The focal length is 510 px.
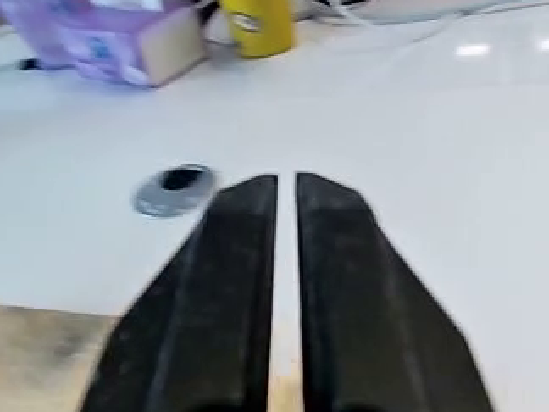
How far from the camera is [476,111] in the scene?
0.353 metres

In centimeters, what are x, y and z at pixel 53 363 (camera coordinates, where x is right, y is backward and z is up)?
(-8.9, -21.2, -6.3)

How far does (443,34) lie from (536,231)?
0.942 feet

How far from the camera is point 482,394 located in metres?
0.061

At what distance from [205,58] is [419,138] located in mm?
302

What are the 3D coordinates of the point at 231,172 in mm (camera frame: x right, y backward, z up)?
(-30, -351, 24)

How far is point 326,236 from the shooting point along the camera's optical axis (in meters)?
0.076

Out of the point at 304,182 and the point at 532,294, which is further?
the point at 532,294

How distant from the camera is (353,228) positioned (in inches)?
3.04

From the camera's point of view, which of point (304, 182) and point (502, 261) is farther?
point (502, 261)

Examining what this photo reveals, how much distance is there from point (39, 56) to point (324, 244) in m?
0.645

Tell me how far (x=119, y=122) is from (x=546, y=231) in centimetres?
35.2

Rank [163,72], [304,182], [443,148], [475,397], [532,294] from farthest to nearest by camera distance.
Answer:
[163,72] → [443,148] → [532,294] → [304,182] → [475,397]

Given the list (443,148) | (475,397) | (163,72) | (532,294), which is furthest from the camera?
(163,72)

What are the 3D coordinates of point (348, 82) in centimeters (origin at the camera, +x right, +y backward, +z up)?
(6.3, -43.2, 10.6)

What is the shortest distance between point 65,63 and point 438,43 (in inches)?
17.10

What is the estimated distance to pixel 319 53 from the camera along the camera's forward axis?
1.630 ft

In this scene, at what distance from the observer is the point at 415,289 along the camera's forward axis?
0.070 m

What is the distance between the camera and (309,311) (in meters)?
0.067

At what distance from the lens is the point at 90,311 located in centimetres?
26.7

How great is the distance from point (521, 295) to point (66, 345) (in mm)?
192

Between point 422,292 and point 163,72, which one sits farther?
point 163,72

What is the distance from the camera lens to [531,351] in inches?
7.98
